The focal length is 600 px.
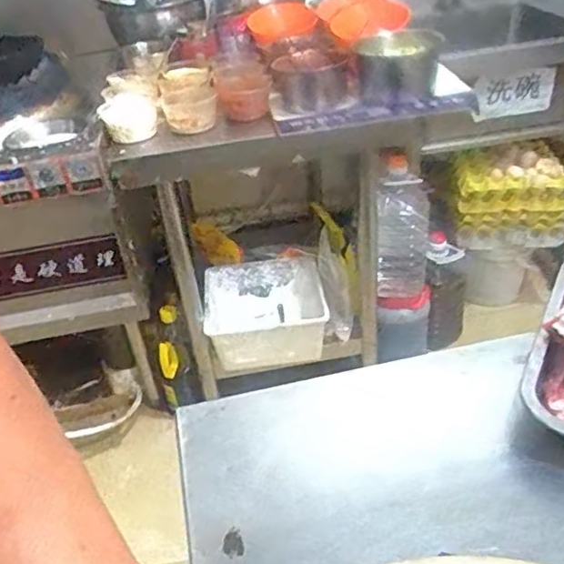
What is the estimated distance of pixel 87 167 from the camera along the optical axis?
1053 mm

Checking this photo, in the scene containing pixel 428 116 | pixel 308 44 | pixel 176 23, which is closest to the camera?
pixel 428 116

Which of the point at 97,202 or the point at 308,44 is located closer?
the point at 97,202

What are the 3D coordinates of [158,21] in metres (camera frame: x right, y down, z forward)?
(-0.310, -0.655, 1.514)

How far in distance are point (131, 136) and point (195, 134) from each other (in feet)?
0.403

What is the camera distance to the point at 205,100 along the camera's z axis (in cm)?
120.0

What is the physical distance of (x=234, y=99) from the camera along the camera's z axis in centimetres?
119.2

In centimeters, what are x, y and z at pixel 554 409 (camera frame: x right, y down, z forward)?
(20.8, 9.8, 46.0)

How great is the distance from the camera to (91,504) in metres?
0.310

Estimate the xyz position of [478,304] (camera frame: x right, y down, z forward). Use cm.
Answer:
(63.3, 7.2, 193.9)

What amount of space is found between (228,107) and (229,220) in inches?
37.01

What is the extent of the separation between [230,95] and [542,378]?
2.966 ft

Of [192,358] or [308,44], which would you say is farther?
[192,358]

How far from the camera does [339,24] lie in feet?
4.969

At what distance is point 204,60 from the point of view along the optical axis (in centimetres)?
139.9

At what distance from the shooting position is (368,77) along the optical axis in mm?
1261

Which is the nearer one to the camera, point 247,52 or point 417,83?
point 417,83

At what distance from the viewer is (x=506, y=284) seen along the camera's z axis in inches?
72.77

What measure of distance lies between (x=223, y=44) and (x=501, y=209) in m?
0.838

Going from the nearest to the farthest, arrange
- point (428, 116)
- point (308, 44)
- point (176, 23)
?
point (428, 116) → point (308, 44) → point (176, 23)

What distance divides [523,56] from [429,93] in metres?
0.319

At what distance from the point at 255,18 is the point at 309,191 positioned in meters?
0.554

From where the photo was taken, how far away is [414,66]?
47.75 inches
